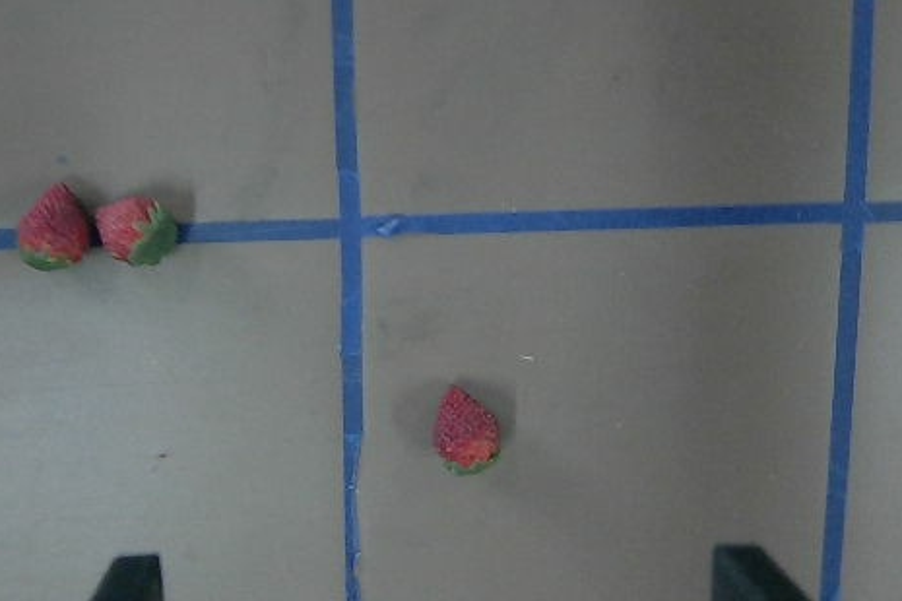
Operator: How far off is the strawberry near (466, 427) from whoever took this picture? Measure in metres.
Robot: Close to 0.409 metres.
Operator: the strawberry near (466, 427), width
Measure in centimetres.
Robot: It's about 3.4 centimetres across.
